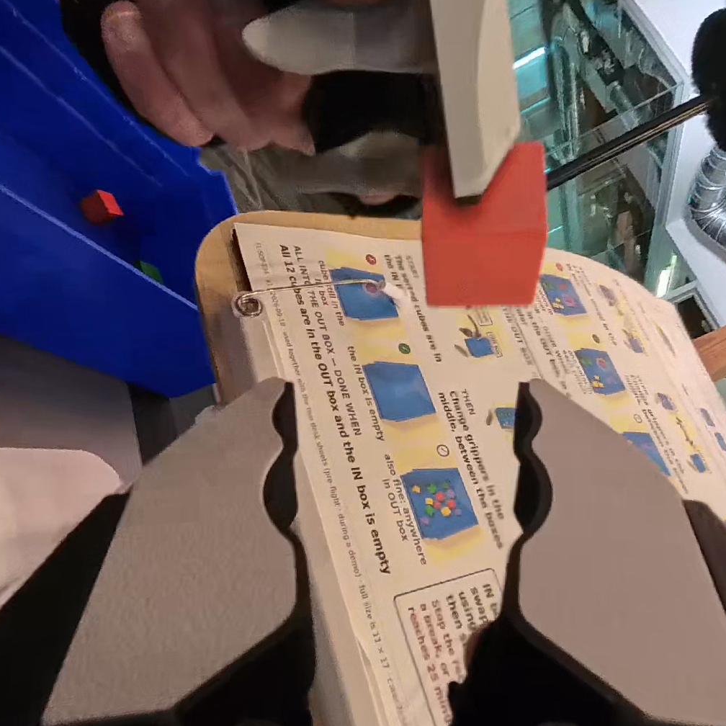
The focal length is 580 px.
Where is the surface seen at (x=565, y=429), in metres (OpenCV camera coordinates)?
(0.039, 0.013, 0.104)

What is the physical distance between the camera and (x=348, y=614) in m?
0.205

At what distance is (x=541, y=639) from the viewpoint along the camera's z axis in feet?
0.212

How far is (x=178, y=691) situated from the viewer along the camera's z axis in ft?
0.203

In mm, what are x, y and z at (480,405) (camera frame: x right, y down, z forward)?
(63, 25, 291)

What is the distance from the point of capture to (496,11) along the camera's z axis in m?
0.123

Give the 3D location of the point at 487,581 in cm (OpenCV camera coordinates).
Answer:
(5.6, 9.6, 23.6)

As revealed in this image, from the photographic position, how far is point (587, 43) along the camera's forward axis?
5102 mm

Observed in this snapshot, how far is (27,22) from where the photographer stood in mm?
424

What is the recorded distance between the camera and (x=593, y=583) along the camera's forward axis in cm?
7.2

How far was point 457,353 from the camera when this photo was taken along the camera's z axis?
1.004 feet

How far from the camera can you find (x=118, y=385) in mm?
451
